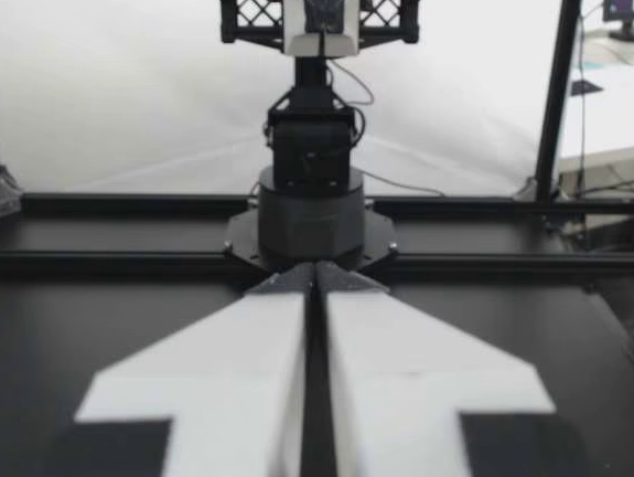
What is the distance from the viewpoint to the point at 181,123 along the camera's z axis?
1004 mm

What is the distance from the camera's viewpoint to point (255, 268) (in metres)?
0.78

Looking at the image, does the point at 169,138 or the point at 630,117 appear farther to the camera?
the point at 630,117

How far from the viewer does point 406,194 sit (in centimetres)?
101.3

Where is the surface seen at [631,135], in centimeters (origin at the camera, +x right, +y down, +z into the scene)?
(54.7, -18.0, 121.9)

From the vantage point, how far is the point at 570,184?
112.3 cm

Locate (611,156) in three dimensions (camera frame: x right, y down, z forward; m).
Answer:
(0.487, -0.136, 1.160)

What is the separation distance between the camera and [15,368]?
0.64m

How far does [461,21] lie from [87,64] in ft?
1.63

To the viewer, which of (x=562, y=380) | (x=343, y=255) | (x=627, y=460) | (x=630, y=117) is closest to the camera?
(x=627, y=460)

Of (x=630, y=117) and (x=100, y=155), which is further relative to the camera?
(x=630, y=117)

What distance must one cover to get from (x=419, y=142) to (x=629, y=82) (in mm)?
791

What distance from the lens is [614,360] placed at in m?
0.65

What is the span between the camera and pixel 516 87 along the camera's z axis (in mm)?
936

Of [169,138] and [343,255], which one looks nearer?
[343,255]

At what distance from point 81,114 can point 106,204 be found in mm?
134

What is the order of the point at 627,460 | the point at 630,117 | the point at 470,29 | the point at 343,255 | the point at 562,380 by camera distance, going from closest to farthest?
the point at 627,460
the point at 562,380
the point at 343,255
the point at 470,29
the point at 630,117

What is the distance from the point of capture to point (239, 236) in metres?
0.83

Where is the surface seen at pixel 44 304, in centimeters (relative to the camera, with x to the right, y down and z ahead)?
(-28.6, 6.9, 74.1)

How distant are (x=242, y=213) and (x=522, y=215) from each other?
0.38 m

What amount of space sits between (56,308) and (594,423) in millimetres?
530

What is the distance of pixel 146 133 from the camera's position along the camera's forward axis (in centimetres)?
100.0

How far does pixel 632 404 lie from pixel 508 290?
0.20 m
